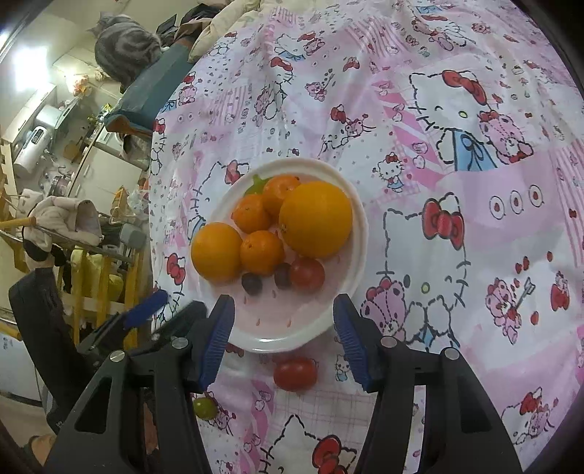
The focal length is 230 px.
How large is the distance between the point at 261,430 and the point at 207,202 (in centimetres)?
30.0

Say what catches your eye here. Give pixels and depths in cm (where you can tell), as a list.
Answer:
- green grape [205,408]: 19.3 cm
- patterned bedsheet [475,182]

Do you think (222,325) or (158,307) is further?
(158,307)

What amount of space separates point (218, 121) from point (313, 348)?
0.379m

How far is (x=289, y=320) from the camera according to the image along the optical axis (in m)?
0.193

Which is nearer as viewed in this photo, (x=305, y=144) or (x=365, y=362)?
(x=365, y=362)

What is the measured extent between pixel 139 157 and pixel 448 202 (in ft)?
2.992

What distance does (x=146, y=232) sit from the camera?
66.70 inches

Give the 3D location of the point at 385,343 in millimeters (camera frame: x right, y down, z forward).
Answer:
(39, 38, 73)

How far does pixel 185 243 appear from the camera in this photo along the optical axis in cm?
29.8

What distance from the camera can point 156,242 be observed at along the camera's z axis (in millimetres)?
423

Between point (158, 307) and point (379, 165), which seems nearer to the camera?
point (379, 165)

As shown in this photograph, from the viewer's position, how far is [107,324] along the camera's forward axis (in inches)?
6.36

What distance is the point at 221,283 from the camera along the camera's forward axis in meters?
0.250

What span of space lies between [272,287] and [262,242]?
48 millimetres

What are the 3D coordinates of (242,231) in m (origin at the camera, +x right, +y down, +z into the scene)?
(-0.045, -0.013, 0.253)

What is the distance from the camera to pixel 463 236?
0.122 m

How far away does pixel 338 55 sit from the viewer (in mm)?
238
